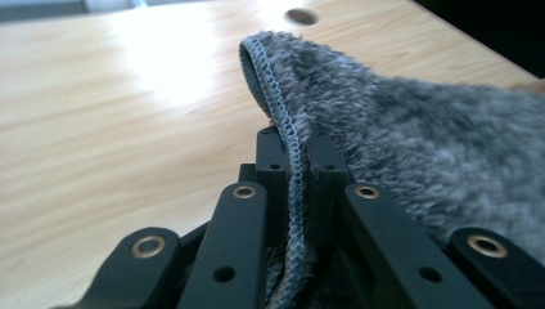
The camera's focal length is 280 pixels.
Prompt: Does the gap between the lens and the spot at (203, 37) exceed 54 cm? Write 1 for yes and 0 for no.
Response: 0

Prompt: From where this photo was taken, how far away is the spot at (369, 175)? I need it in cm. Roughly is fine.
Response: 12 cm

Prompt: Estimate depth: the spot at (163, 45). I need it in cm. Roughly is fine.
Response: 33 cm

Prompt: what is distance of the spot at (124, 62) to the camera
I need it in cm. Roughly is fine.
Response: 30 cm

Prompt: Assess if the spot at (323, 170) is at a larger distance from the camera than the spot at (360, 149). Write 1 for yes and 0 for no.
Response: 0

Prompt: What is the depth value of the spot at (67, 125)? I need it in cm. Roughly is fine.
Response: 24 cm

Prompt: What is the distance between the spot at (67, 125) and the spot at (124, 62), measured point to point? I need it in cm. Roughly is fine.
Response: 10 cm

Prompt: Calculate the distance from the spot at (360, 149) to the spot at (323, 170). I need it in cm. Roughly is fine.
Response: 5 cm

